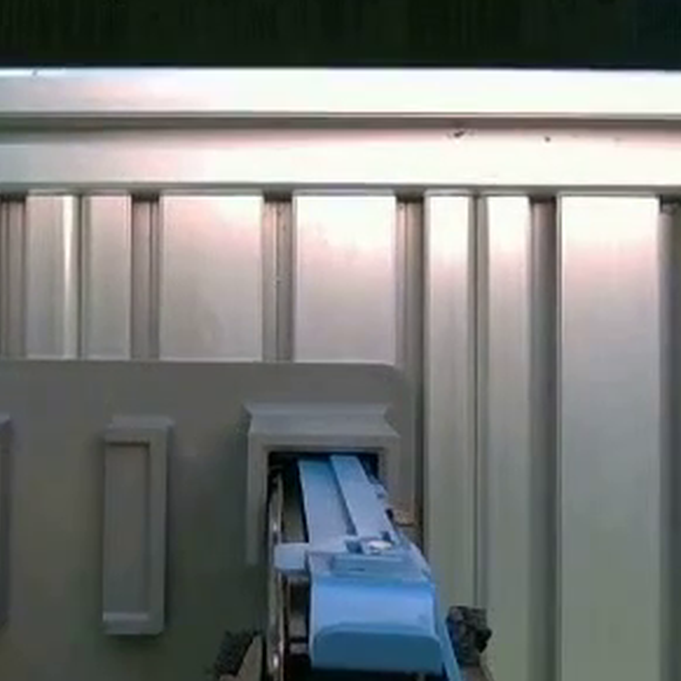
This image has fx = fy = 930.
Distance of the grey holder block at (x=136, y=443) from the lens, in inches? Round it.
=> That's 10 in.
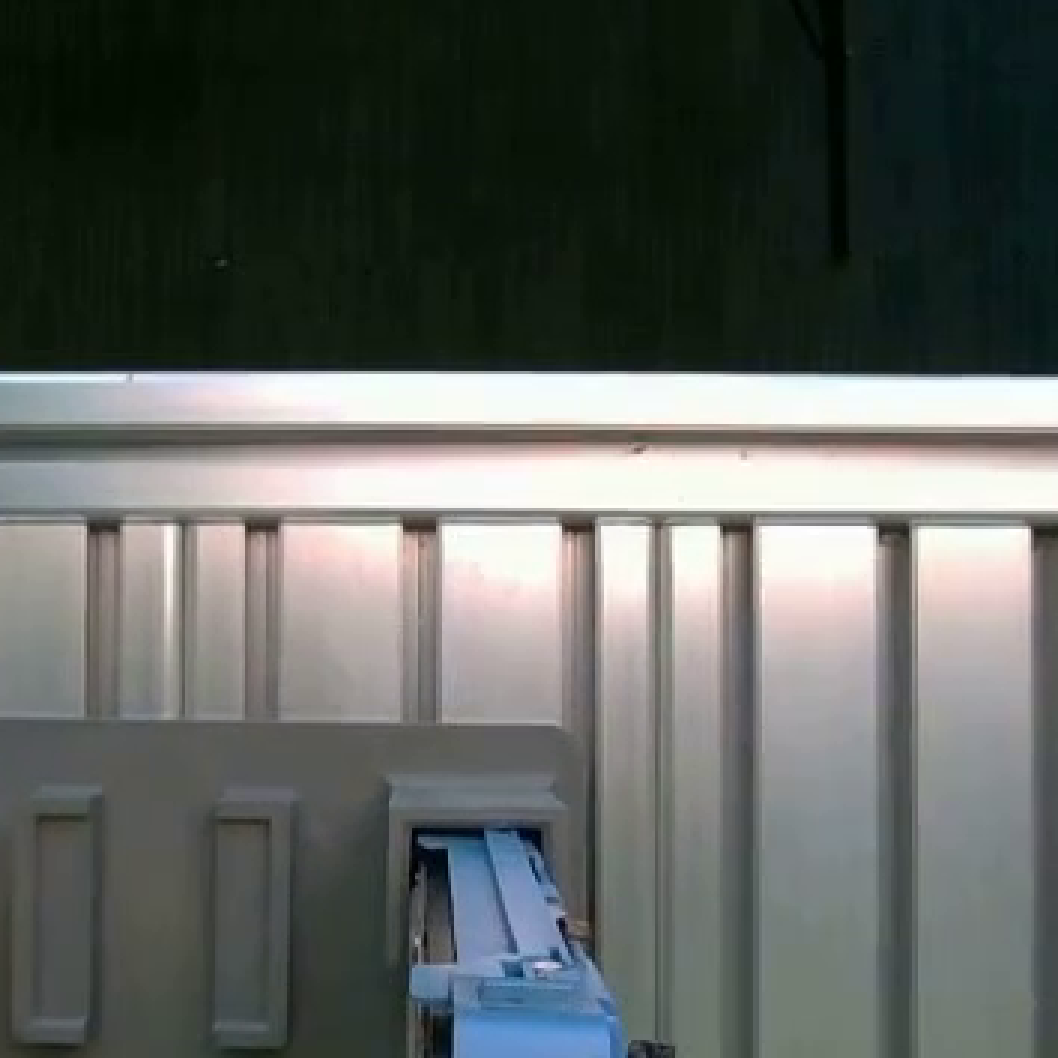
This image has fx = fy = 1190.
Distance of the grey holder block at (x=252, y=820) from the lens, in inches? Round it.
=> That's 11 in.
